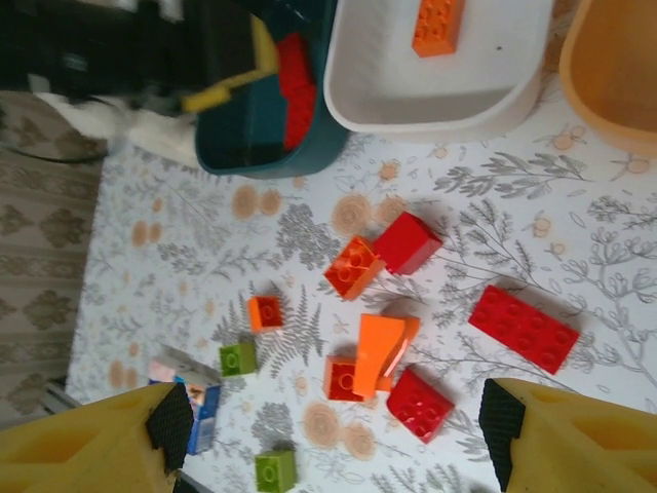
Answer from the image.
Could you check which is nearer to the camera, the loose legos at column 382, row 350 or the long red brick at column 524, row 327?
The long red brick
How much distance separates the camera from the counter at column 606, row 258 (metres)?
~0.259 m
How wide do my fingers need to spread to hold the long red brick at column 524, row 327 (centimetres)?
~3.2 cm
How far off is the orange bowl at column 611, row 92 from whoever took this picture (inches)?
~10.4 in
